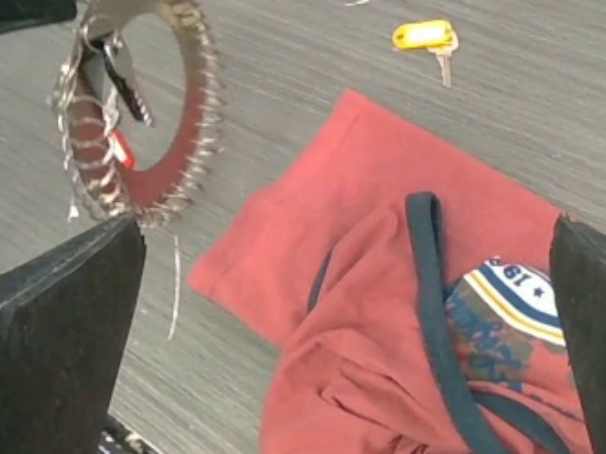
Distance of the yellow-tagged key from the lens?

56.9 cm

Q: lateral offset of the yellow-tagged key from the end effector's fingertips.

6.0 cm to the right

